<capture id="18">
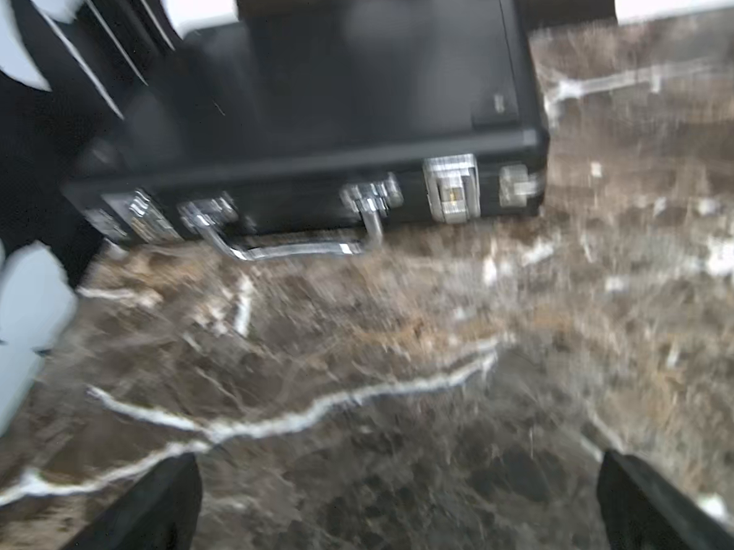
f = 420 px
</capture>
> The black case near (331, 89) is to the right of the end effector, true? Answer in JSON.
{"value": false}
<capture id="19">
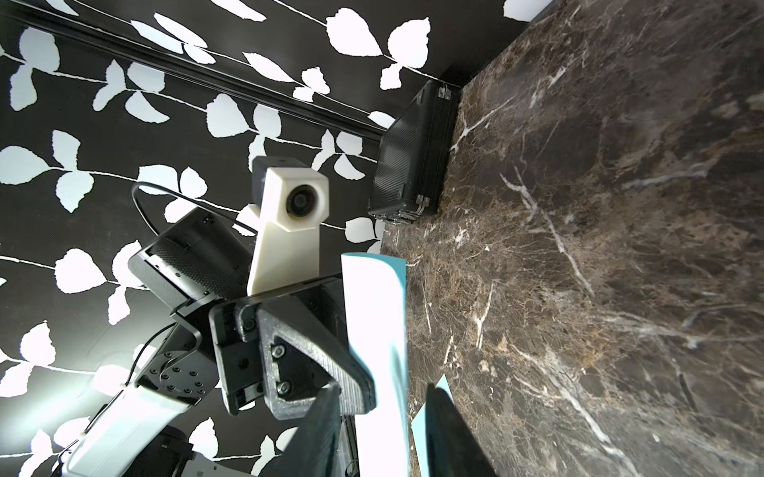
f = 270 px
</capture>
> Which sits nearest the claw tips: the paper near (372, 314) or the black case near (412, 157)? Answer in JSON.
{"value": "paper"}
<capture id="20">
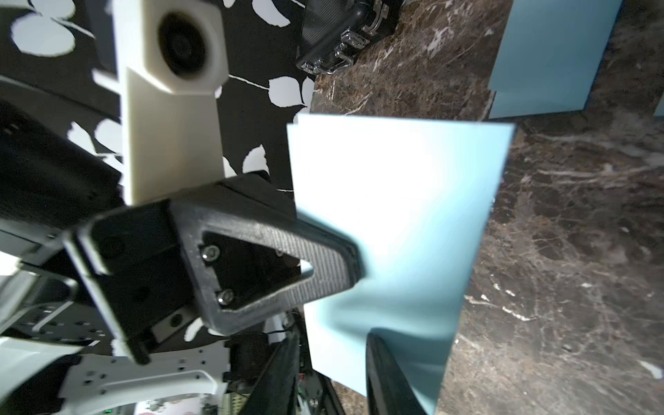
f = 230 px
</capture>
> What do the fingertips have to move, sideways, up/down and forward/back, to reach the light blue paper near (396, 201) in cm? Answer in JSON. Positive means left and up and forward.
{"left_cm": -2, "up_cm": 6, "forward_cm": 0}
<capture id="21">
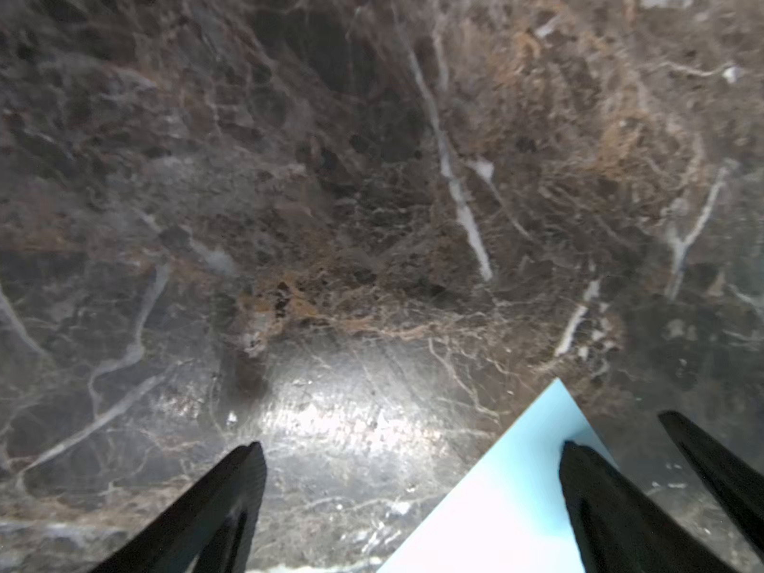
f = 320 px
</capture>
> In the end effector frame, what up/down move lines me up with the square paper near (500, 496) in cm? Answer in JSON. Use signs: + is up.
{"up_cm": -7}
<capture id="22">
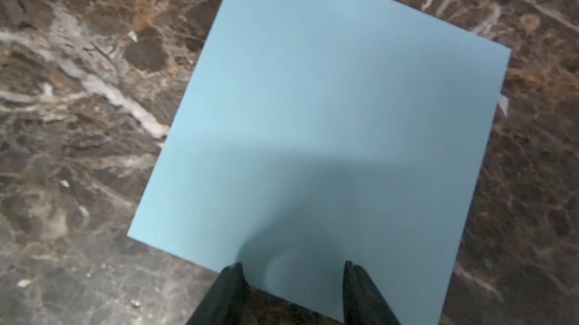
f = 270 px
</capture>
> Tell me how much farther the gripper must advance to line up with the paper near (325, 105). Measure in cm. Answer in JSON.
{"value_cm": 4}
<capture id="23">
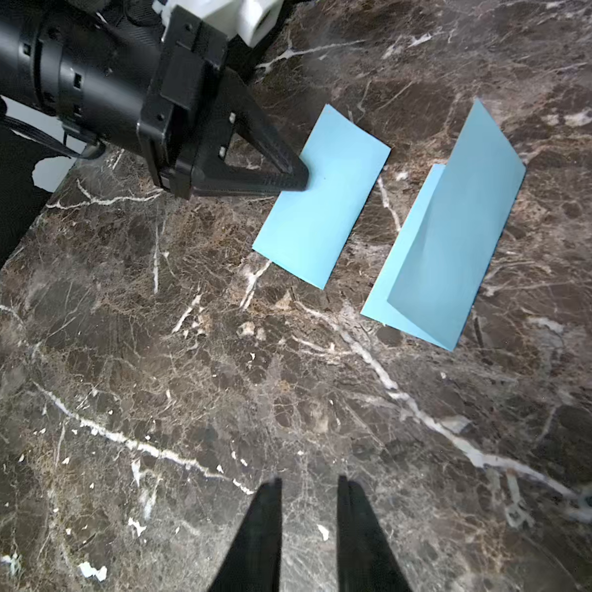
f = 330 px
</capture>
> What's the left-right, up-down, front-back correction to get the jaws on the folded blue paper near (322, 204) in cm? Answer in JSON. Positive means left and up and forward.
{"left_cm": -1, "up_cm": 4, "forward_cm": 18}
